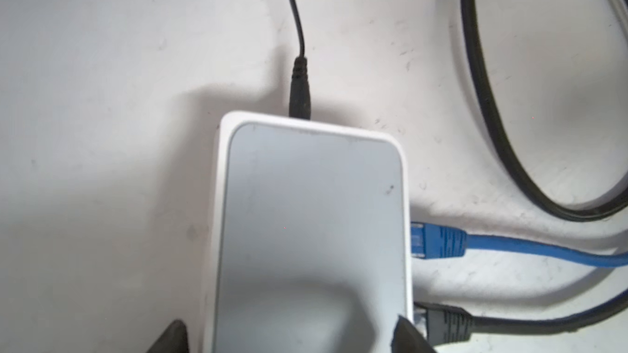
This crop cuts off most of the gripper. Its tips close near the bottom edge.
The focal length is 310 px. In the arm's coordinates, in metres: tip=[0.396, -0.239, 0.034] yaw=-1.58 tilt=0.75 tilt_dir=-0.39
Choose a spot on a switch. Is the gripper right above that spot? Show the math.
Switch: pixel (307, 243)
Where the gripper would land: (285, 334)
Offset right in the picture ≈ 0.006 m
Offset up in the picture ≈ 0.025 m
Picture right, in the arm's axes = (cos(yaw), sin(yaw)) = (cos(-1.58), sin(-1.58)) = (-0.009, -1.000)
Picture up, in the arm's axes = (-sin(yaw), cos(yaw)) = (1.000, -0.009)
Move = offset right * picture right + offset up * picture up = 0.006 * (-0.009, -1.000) + 0.025 * (1.000, -0.009) = (0.025, -0.006) m
Target = tip + move = (0.396, -0.239) + (0.025, -0.006) = (0.421, -0.245) m
Length of the move = sqrt(0.025^2 + (-0.006)^2) = 0.026 m
Lined up (within 0.02 m)? 0.026 >= 0.02, so no
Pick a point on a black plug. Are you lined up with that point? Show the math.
Black plug: pixel (446, 323)
Where the gripper would land: (285, 334)
Offset right in the picture ≈ 0.065 m
Offset up in the picture ≈ -0.004 m
Picture right, in the arm's axes = (cos(yaw), sin(yaw)) = (cos(-1.58), sin(-1.58)) = (-0.009, -1.000)
Picture up, in the arm's axes = (-sin(yaw), cos(yaw)) = (1.000, -0.009)
Move = offset right * picture right + offset up * picture up = 0.065 * (-0.009, -1.000) + (-0.004) * (1.000, -0.009) = (-0.005, -0.065) m
Target = tip + move = (0.396, -0.239) + (-0.005, -0.065) = (0.391, -0.304) m
Length of the move = sqrt((-0.005)^2 + (-0.065)^2) = 0.065 m
Lined up (within 0.02 m)? 0.065 >= 0.02, so no
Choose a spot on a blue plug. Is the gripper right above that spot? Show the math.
Blue plug: pixel (437, 243)
Where the gripper would land: (285, 334)
Offset right in the picture ≈ 0.066 m
Offset up in the picture ≈ 0.023 m
Picture right, in the arm's axes = (cos(yaw), sin(yaw)) = (cos(-1.58), sin(-1.58)) = (-0.009, -1.000)
Picture up, in the arm's axes = (-sin(yaw), cos(yaw)) = (1.000, -0.009)
Move = offset right * picture right + offset up * picture up = 0.066 * (-0.009, -1.000) + 0.023 * (1.000, -0.009) = (0.022, -0.066) m
Target = tip + move = (0.396, -0.239) + (0.022, -0.066) = (0.418, -0.305) m
Length of the move = sqrt(0.022^2 + (-0.066)^2) = 0.070 m
Lined up (within 0.02 m)? 0.070 >= 0.02, so no
